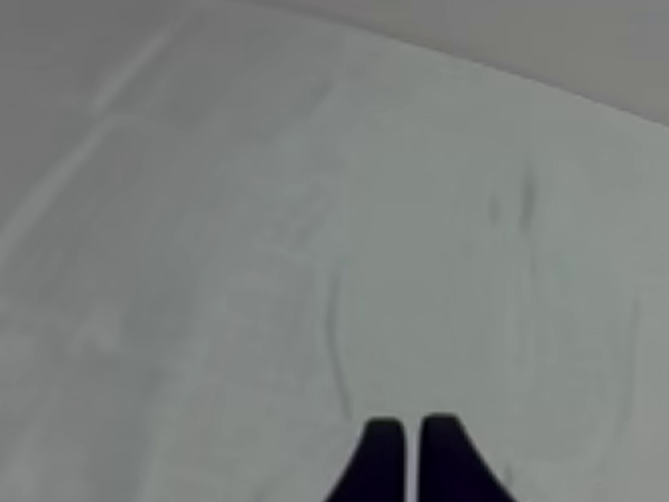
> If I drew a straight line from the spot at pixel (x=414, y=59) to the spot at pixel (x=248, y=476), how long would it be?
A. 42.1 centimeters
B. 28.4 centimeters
A.
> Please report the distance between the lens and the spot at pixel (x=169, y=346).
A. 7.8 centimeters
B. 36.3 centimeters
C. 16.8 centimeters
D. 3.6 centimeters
B.
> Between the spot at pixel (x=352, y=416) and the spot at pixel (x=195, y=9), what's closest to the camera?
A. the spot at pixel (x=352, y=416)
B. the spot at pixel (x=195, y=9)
A.
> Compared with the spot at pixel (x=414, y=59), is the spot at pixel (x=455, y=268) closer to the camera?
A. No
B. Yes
B.
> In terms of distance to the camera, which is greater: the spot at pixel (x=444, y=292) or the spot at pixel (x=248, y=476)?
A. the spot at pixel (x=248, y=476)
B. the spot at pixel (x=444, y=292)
B.
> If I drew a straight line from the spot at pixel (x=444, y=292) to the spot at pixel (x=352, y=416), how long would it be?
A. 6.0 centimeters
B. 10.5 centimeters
B.
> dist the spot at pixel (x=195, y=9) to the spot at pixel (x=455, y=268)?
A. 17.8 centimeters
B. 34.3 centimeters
B.
